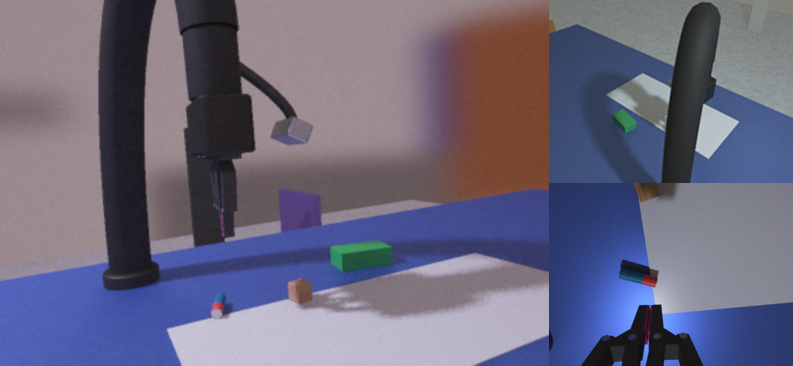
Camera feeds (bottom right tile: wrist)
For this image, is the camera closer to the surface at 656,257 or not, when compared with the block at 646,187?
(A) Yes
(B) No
(B)
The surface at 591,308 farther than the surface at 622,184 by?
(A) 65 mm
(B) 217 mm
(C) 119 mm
(A)
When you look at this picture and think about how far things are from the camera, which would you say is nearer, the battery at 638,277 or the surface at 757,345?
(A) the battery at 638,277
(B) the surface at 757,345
(A)
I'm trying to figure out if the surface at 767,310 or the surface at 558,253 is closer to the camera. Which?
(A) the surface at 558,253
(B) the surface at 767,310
(A)
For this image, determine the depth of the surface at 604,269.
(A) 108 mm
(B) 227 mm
(B)
